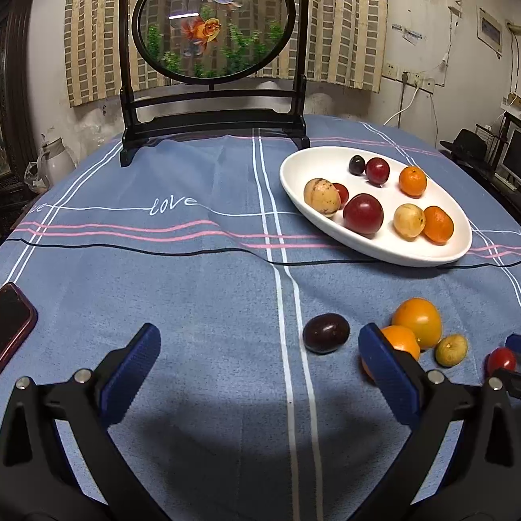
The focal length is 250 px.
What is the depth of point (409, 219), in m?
0.217
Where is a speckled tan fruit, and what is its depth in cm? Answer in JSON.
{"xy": [322, 197], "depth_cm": 22.6}
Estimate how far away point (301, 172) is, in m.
0.309
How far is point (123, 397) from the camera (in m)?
0.066
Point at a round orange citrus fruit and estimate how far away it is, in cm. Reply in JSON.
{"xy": [403, 341], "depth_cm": 12.3}
